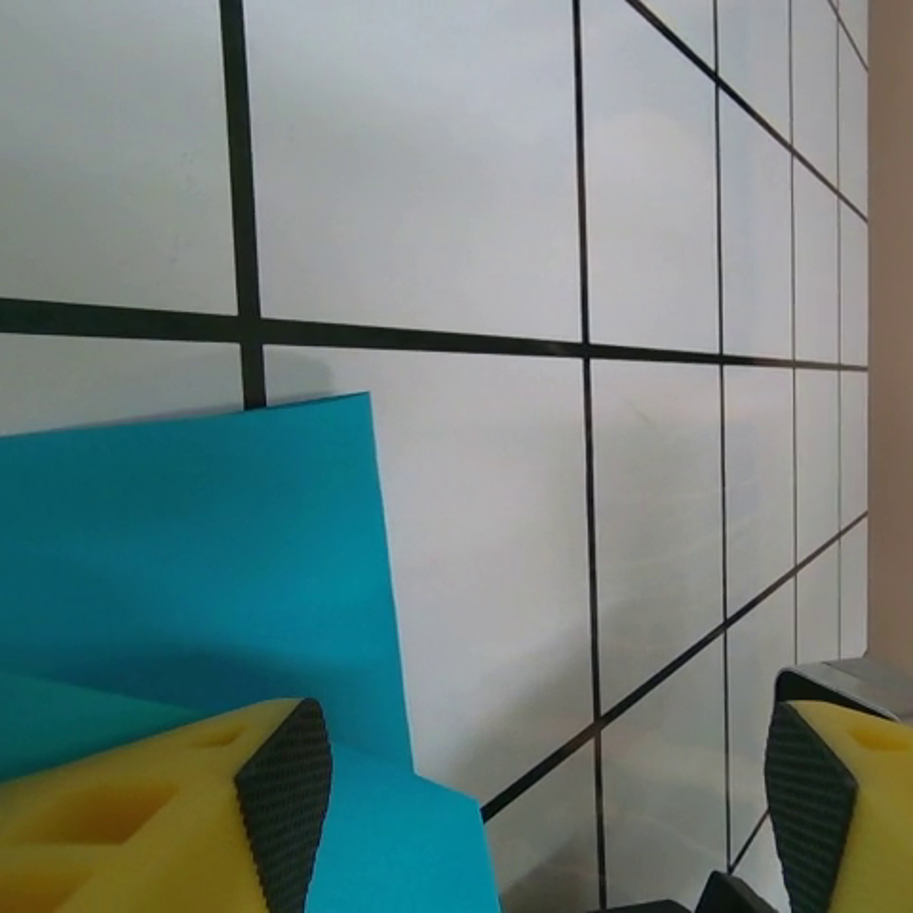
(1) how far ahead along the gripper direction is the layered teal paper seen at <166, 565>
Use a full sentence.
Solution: Looking down the gripper's axis, the fingertips are behind the layered teal paper seen at <166, 565> by 15 millimetres.
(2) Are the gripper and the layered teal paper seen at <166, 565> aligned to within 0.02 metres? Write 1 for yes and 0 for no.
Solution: 0
